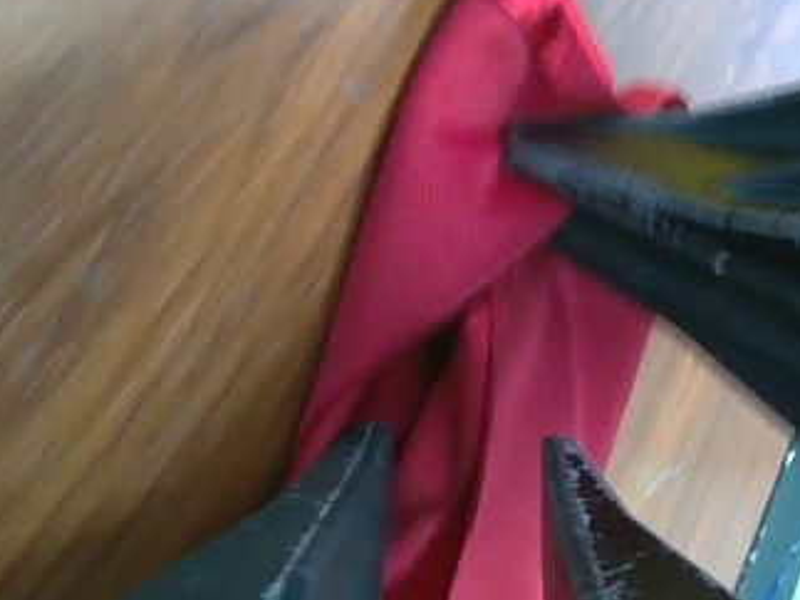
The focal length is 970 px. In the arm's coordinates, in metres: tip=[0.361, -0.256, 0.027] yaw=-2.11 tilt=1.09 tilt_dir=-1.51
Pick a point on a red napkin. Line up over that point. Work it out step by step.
Red napkin: pixel (474, 343)
Where the gripper would land: (460, 450)
Gap right in the picture: about 0.017 m
Gap up in the picture: about 0.011 m
Picture right, in the arm's axes = (cos(yaw), sin(yaw)) = (cos(-2.11), sin(-2.11)) = (-0.513, -0.858)
Picture up, in the arm's axes = (-sin(yaw), cos(yaw)) = (0.858, -0.513)
Move = gap right * picture right + gap up * picture up = 0.017 * (-0.513, -0.858) + 0.011 * (0.858, -0.513) = (0.001, -0.020) m
Target = tip + move = (0.361, -0.256) + (0.001, -0.020) = (0.362, -0.276) m
Distance to move = sqrt(0.001^2 + (-0.020)^2) = 0.02002 m
Lined up before the move (within 0.02 m)? 0.02002 >= 0.02, so no
